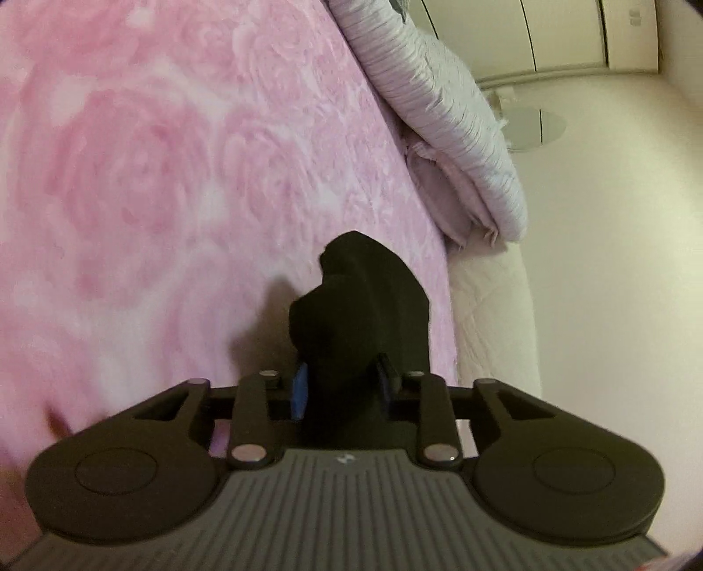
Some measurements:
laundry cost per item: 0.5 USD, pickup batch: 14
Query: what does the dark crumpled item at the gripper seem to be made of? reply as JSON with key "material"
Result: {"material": "fabric"}
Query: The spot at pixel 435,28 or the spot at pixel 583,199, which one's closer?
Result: The nearer one is the spot at pixel 583,199.
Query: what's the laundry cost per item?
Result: 0.5 USD per item
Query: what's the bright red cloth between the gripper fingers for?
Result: The cloth at the gripper is black or very dark, not red, and its purpose isn't clear from the photo.
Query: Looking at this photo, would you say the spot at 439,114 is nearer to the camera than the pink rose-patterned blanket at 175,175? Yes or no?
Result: No
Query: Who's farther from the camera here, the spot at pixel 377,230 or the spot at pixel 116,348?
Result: The farther one is the spot at pixel 377,230.
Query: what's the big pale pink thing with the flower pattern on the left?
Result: It's a floral bedspread or blanket laid over a bed.
